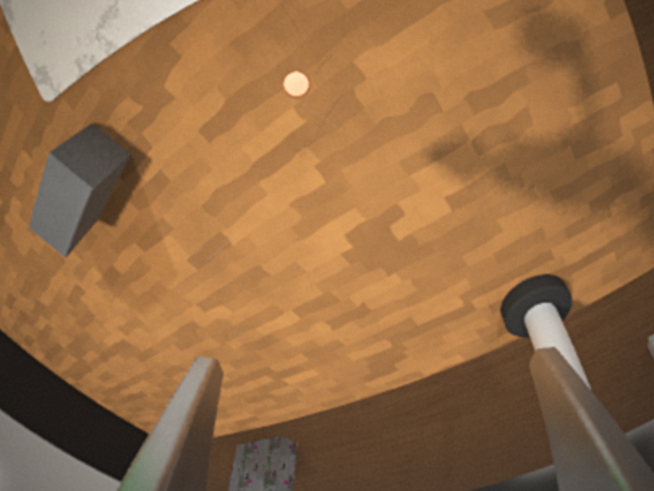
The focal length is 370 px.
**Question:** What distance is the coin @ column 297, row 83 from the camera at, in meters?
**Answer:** 0.268

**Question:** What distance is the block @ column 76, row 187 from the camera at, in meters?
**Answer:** 0.258

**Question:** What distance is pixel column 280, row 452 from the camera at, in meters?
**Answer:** 2.317

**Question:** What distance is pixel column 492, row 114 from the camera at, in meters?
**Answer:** 0.271

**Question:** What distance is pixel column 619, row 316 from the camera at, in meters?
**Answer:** 1.499

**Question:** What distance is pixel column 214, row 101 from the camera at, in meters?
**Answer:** 0.282

